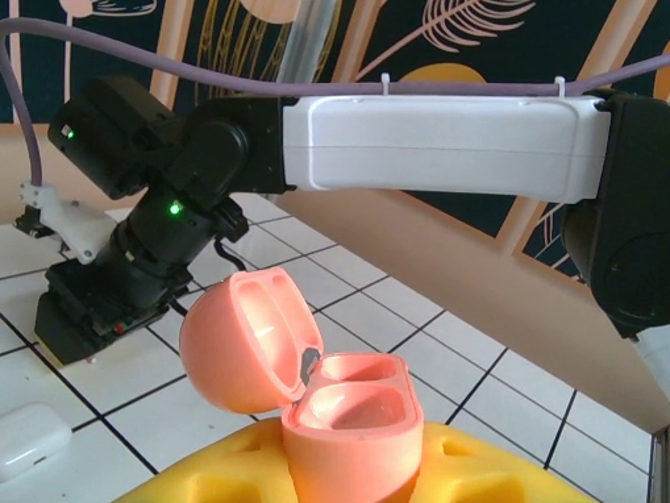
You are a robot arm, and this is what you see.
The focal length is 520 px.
**Quick one: depth of the surface at (652,353)? Tell me briefly.**
Maybe 0.309 m.

**How much distance separates the camera from the surface at (125,414)? Tell me briefly.**
Roughly 0.404 m.

**The surface at (453,96) — depth? Answer in a sentence.**
It's roughly 0.303 m from the lens.

